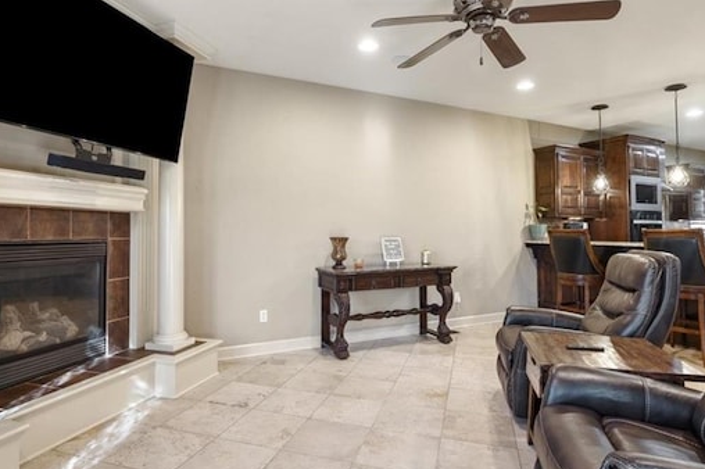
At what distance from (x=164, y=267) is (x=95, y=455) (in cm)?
137

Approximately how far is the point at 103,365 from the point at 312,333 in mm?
1949

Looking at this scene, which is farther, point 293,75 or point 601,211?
point 601,211

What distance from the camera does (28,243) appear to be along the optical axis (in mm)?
2302

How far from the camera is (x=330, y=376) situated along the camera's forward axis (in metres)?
3.30

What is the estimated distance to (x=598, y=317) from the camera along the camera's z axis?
2694 mm

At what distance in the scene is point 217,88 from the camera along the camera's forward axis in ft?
12.1

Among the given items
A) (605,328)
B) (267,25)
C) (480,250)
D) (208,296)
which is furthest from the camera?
(480,250)

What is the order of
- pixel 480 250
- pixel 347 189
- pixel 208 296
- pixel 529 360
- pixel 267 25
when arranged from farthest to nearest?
pixel 480 250 > pixel 347 189 > pixel 208 296 > pixel 267 25 > pixel 529 360

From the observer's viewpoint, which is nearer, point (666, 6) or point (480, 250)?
point (666, 6)

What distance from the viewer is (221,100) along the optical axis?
371 centimetres

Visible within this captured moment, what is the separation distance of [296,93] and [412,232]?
1964mm

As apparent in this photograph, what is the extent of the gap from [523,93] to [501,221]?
1.57 meters

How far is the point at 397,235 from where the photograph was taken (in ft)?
15.3

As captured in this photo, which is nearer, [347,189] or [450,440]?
[450,440]

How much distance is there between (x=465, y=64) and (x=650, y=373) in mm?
2936

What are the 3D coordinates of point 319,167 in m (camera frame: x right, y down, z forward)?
(-0.34, -0.68, 4.20)

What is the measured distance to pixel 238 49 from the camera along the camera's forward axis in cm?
340

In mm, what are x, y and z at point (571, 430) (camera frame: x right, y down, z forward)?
(710, 643, 1395)

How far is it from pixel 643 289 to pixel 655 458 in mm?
1665

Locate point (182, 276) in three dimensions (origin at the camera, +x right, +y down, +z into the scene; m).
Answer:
(-1.34, 0.33, 3.17)

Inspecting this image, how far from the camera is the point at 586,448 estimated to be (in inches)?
50.2

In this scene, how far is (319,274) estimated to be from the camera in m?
4.05
